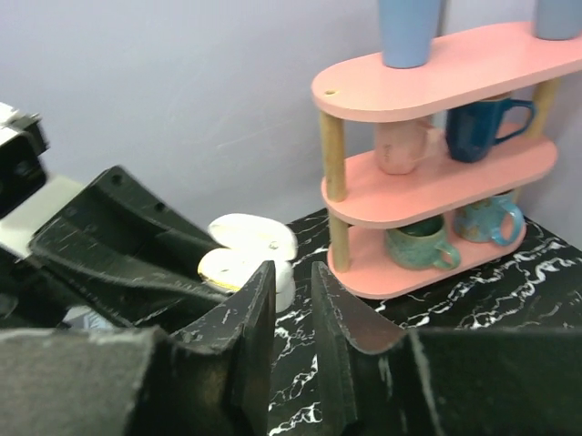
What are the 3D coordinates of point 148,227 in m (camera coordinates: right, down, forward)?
(-0.091, 0.006, 0.230)

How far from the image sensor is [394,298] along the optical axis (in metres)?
0.625

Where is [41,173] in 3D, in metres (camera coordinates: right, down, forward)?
(-0.152, -0.027, 0.217)

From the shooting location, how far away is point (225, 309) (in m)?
0.093

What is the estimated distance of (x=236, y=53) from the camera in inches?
23.69

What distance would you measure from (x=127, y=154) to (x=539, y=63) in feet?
2.040

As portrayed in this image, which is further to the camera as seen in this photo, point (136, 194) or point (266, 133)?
point (266, 133)

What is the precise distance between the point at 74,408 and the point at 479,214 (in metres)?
0.673

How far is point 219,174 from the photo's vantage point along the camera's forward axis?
2.340 ft

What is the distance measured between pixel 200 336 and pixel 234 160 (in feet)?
2.163

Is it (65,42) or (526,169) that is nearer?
(65,42)

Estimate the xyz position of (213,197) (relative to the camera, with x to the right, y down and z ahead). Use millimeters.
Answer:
(-159, -41, 739)

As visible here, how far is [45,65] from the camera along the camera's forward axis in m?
0.508

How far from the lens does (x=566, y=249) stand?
0.649m

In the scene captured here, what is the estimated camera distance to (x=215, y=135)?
667mm

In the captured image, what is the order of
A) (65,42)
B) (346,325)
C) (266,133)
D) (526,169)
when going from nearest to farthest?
(346,325) → (65,42) → (526,169) → (266,133)

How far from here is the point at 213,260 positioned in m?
0.197

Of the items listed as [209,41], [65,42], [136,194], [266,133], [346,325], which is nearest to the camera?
[346,325]

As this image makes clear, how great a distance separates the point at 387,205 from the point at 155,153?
413 mm

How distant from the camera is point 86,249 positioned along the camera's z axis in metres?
0.202

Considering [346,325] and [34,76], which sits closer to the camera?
[346,325]

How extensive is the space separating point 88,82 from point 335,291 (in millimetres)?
585

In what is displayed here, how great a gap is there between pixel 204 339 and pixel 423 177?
0.540 metres
